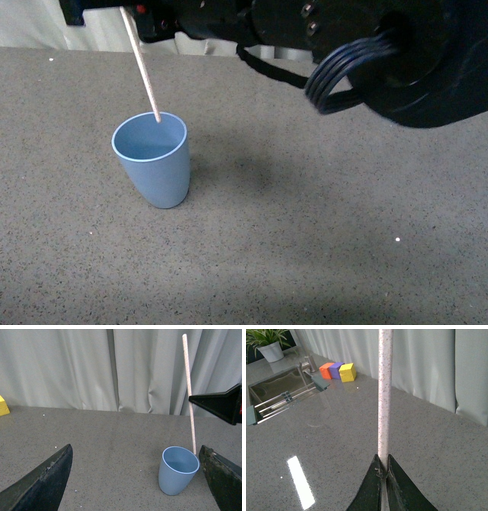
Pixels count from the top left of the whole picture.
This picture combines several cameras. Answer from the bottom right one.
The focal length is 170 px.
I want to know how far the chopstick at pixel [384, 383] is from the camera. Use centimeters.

7.7cm from the camera.

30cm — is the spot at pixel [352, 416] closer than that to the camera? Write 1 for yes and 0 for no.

0

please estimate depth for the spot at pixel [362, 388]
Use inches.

I'd say 27.6in.

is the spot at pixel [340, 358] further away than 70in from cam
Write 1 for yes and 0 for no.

0

